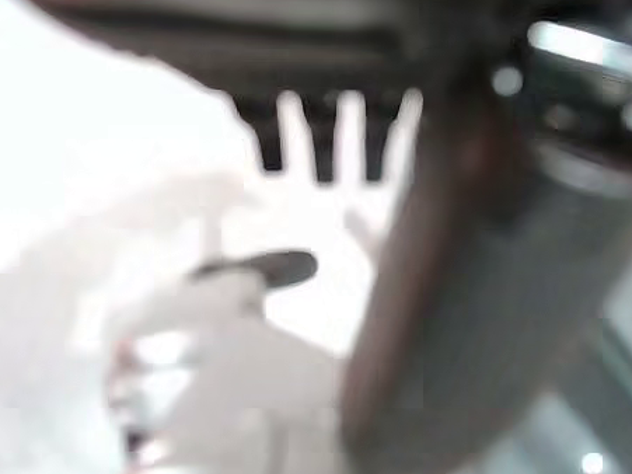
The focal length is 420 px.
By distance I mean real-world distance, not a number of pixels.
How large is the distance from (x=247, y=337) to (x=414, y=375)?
94mm

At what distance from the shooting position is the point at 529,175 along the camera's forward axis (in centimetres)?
4.9

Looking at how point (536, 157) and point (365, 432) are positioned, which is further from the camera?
point (365, 432)

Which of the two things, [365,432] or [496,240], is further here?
[365,432]

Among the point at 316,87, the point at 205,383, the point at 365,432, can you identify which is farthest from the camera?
the point at 205,383

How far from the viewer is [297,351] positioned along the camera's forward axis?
0.496ft

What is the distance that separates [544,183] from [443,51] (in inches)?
0.82

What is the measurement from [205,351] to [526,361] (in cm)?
12.6

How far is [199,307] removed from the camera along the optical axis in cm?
18.3

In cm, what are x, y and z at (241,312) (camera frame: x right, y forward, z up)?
(-2.9, 17.4, -3.0)

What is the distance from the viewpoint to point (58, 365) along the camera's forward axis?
20.87 inches

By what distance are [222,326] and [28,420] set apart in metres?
0.48

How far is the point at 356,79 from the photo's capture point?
0.203ft

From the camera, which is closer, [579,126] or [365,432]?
[579,126]

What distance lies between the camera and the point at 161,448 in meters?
0.15

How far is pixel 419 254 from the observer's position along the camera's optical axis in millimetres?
69

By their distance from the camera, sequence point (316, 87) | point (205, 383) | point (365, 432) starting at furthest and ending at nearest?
point (205, 383) → point (365, 432) → point (316, 87)

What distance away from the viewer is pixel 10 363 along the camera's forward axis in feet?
1.72

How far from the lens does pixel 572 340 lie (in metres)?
0.07

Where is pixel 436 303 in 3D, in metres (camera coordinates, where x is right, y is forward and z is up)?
(0.020, 0.069, -0.011)

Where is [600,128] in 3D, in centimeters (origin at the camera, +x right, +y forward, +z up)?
(3.5, 4.9, 1.3)

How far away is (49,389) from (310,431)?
51.9 centimetres

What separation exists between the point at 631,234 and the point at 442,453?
6.2cm
